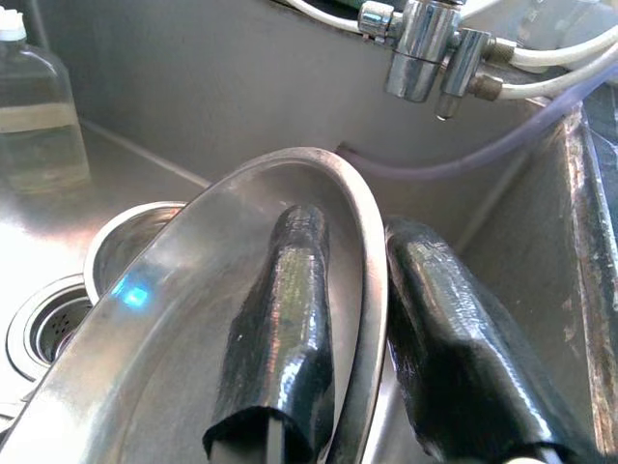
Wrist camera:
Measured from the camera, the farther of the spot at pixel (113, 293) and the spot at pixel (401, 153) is the spot at pixel (401, 153).
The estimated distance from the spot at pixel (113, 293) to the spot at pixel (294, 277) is eighteen centimetres.
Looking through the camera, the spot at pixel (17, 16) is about thirty-two centimetres away.
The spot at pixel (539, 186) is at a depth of twenty-three centimetres.
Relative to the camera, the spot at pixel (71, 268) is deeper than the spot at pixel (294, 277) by twenty-nine centimetres.
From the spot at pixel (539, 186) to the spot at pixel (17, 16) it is forty-two centimetres.
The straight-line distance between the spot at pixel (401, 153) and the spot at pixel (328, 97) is eight centimetres.
